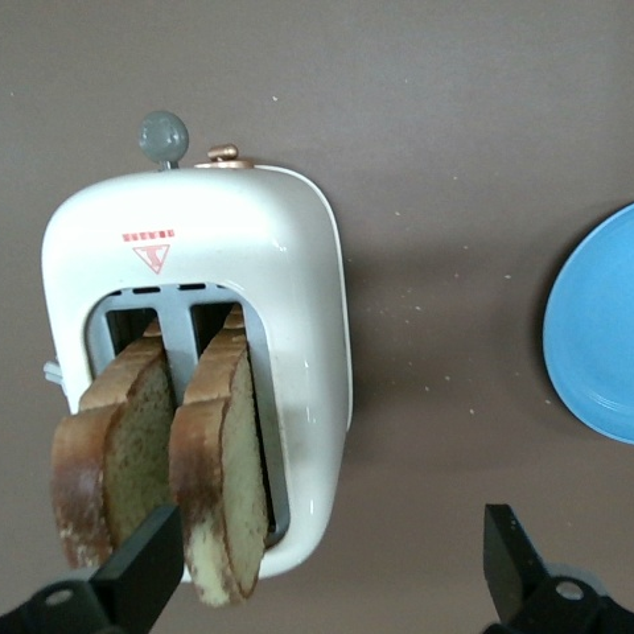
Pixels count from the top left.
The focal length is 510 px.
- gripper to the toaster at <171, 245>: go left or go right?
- Left.
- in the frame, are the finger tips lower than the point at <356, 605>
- No.
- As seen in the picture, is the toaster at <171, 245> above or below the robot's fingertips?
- Above.
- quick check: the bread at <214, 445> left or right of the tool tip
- Left.
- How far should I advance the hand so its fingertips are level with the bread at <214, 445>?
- 1.1 inches.
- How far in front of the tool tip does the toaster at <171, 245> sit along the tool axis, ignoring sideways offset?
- 2.9 inches.
